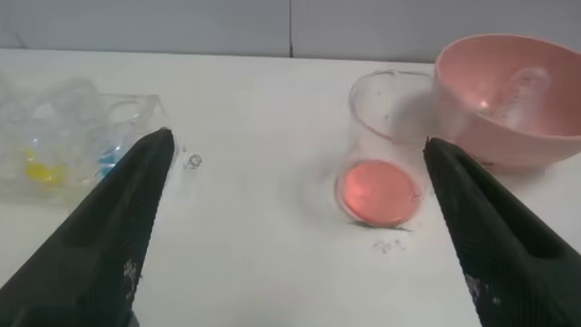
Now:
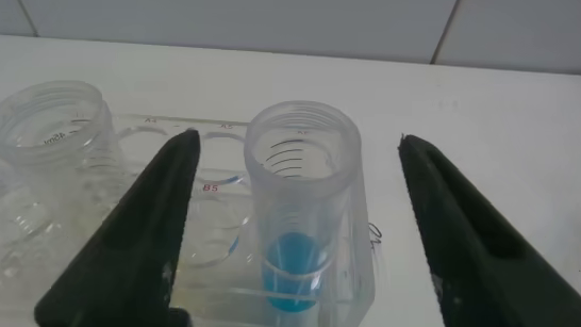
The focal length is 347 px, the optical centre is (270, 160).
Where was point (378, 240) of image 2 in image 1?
[198, 164]
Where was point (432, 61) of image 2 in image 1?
[291, 55]
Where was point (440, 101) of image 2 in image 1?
[281, 83]
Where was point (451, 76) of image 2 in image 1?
[300, 65]
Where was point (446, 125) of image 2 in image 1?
[277, 98]
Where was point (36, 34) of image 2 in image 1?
[24, 46]
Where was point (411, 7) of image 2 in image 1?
[261, 18]
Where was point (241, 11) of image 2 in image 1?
[151, 25]
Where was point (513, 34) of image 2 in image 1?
[337, 34]
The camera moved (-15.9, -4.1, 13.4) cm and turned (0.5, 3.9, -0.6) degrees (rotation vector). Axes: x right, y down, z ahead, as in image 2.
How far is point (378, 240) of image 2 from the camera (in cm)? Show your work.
Same point in image 1: (198, 164)
Lens distortion: small
Corrected for the turn = (198, 164) rotated by (-0.5, -3.9, 0.6) degrees = (173, 166)
Shift in x = 173 − 378 = -205 px
Pixels from centre = 173 − 270 = -97 px
Depth = (focal length × move right − pixels from centre × move ahead) ÷ shift = (347 × (-15.9) − (-97) × 13.4) ÷ (-205) = (-5517.3 − (-1299.8)) ÷ (-205) = -4217.5 ÷ (-205) = 20.6 cm
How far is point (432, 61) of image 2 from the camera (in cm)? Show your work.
Same point in image 1: (291, 55)
Lens distortion: small
Corrected for the turn = (291, 55) rotated by (-0.5, -3.9, 0.6) degrees = (268, 59)
Shift in x = 268 − 432 = -164 px
Pixels from centre = 268 − 270 = -2 px
Depth = (focal length × move right − pixels from centre × move ahead) ÷ shift = (347 × (-15.9) − (-2) × 13.4) ÷ (-164) = (-5517.3 − (-26.8)) ÷ (-164) = -5490.5 ÷ (-164) = 33.5 cm
